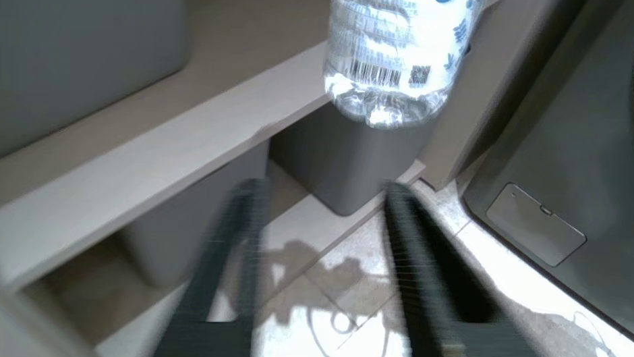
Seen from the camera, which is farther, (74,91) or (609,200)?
(609,200)

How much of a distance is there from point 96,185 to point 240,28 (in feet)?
0.923

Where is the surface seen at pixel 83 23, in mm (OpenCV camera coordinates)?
(-182, -121, 336)

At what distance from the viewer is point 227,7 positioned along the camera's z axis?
57.1 cm

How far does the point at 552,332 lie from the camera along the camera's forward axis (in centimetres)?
82.1

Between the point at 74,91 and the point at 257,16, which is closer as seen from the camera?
the point at 74,91

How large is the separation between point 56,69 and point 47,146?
78 mm

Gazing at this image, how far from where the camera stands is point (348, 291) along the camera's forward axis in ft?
2.696

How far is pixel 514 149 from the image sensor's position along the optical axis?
786mm

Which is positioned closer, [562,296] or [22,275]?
[22,275]

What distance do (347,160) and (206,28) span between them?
0.291 m

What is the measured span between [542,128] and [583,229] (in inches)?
7.64

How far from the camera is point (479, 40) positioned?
2.365ft

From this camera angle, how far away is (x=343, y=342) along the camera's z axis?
0.758m

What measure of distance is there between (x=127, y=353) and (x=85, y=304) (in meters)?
0.114

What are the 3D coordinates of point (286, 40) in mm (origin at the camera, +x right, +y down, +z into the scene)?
(-38, -167, 540)

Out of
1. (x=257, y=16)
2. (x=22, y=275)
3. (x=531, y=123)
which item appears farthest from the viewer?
(x=531, y=123)

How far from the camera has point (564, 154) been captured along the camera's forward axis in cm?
72.0

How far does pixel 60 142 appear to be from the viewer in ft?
1.261

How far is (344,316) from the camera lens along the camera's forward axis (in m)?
0.789

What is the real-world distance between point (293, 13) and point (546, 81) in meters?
0.400

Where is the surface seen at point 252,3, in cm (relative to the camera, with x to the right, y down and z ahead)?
(-8.5, -22.9, 58.4)

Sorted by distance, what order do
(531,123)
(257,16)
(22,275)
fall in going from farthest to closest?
(531,123) → (257,16) → (22,275)
